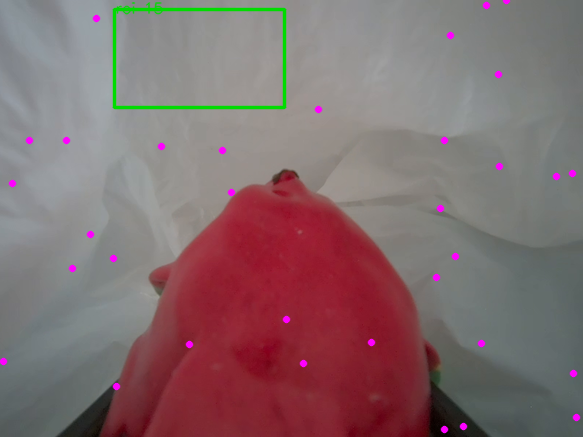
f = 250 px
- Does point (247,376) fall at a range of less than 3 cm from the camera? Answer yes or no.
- no
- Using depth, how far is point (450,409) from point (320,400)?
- ~3.6 cm
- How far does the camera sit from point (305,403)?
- ~5.6 cm
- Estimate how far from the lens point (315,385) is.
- ~5.9 cm
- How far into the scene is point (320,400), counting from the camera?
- ~5.7 cm
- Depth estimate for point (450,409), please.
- ~6.5 cm
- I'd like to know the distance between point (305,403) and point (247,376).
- ~1.5 cm
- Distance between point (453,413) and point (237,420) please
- ~5.6 cm
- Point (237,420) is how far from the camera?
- ~5.1 cm
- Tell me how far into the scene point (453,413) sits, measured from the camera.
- ~6.3 cm
